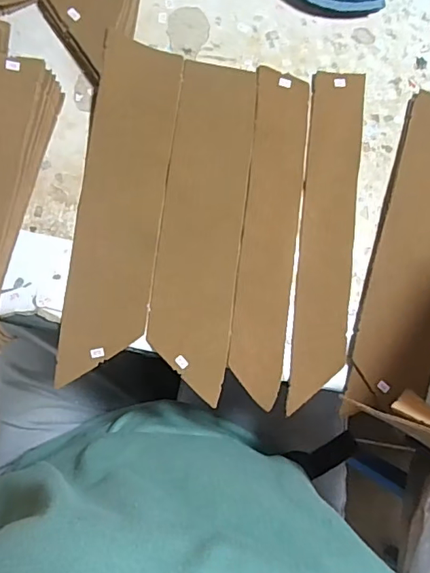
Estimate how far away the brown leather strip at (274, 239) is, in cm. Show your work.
Endpoints: (285, 76), (253, 398)
Actual size ≈ 22.6 cm
Size in pixels = sqrt((285 - 253)^2 + (398 - 76)^2) = 324 px
Focal length ≈ 490 px
Distance = focal length * actual size / size in pixels = 490 * 22.6 / 324 = 34.2 cm
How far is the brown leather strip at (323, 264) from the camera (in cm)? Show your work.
Endpoints: (339, 74), (314, 394)
Actual size ≈ 22.5 cm
Size in pixels = sqrt((339 - 314)^2 + (394 - 74)^2) = 321 px
Distance = focal length * actual size / size in pixels = 490 * 22.5 / 321 = 34.3 cm
